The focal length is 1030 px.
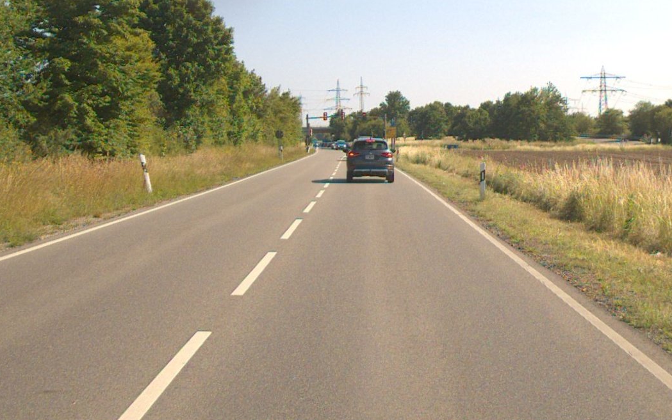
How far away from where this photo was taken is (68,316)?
900cm

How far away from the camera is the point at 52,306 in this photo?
957 cm

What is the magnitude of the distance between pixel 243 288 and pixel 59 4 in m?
24.6

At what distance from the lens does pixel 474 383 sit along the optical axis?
6594 millimetres

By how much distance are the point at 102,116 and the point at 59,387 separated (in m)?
29.5

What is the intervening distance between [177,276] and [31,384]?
16.9 feet

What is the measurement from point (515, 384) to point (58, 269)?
22.9ft

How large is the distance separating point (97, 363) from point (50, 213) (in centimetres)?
1294

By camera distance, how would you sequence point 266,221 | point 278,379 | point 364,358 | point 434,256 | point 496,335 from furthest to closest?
point 266,221
point 434,256
point 496,335
point 364,358
point 278,379

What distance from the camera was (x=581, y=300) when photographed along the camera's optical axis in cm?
1012

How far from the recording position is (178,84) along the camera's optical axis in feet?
168

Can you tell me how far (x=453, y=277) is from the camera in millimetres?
11795

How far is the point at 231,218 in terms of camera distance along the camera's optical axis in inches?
799

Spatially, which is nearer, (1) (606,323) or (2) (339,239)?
(1) (606,323)

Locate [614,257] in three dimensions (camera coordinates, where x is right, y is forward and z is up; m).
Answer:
(3.77, 13.92, -0.62)

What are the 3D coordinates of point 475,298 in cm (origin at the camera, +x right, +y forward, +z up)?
(137, 1019, -82)

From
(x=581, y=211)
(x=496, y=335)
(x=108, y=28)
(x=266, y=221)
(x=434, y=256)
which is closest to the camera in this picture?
(x=496, y=335)

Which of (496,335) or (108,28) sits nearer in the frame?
(496,335)

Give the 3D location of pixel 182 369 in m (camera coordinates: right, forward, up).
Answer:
(-1.02, 7.03, -1.01)

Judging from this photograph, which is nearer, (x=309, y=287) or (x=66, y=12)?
(x=309, y=287)

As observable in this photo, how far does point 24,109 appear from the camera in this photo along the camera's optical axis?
30.0 meters

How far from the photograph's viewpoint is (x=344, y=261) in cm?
1316

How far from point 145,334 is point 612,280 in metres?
5.67
